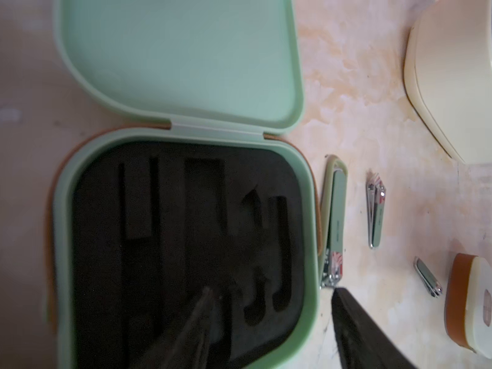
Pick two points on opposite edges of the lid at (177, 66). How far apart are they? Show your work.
Real size ~ 11.3 cm
Opposite edges: (67, 66), (299, 66)
Size in pixels = 299 - 67 = 232 px
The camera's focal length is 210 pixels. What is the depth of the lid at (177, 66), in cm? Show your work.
Depth = focal length * real size / size in pixels = 210 * 11.3 / 232 = 10.2 cm
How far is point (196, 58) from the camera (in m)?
0.100
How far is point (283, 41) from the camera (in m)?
0.130
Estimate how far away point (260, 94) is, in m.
0.118
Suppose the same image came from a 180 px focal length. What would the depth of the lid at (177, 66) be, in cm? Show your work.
Depth = focal length * real size / size in pixels = 180 * 11.3 / 232 = 8.8 cm
